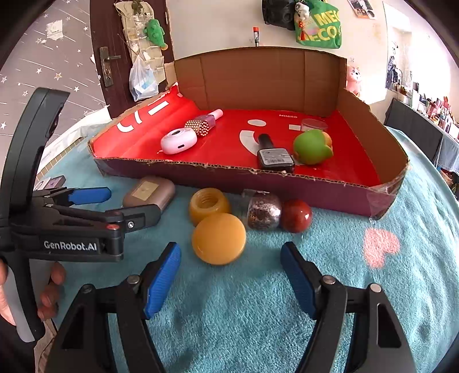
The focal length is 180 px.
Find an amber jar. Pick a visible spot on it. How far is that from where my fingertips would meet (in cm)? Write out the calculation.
Where the fingertips would meet: at (231, 247), depth ~ 12.9 cm
Amber jar: at (209, 202), depth ~ 14.4 cm
Forward = object depth - fingertip depth = 14.4 - 12.9 = 1.5 cm
Right of the fingertips ~ -1.8 cm
Down from the fingertips ~ -3.4 cm
Total distance = sqrt(forward**2 + right**2 + down**2) = sqrt(1.5**2 + (-1.8)**2 + (-3.4)**2) = 4.1 cm
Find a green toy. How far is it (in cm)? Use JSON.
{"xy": [313, 146], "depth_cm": 16.9}
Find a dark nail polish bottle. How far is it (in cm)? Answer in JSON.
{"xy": [272, 156], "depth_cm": 16.7}
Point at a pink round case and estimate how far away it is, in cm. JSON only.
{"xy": [178, 140], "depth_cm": 21.4}
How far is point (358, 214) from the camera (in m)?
0.13
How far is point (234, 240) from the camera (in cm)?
11.0
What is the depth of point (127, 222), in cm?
10.7
